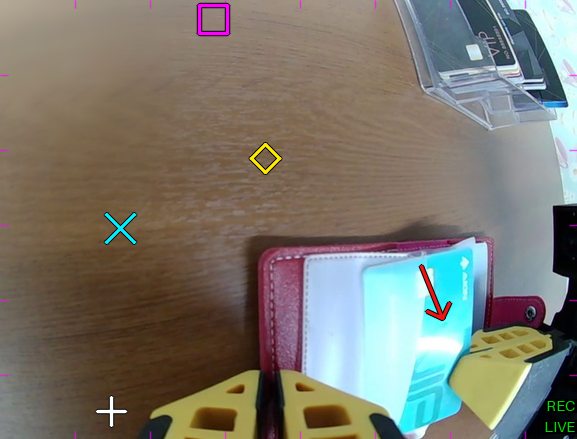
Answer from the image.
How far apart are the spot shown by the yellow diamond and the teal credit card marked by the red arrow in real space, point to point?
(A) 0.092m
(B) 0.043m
A
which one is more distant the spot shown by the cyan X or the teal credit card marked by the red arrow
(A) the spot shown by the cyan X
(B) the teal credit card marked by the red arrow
B
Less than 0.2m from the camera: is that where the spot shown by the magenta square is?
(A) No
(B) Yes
B
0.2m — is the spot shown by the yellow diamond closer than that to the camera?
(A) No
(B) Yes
B
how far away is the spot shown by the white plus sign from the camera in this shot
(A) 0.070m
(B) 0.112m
A
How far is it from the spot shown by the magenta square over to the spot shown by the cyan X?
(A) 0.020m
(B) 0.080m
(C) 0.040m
B
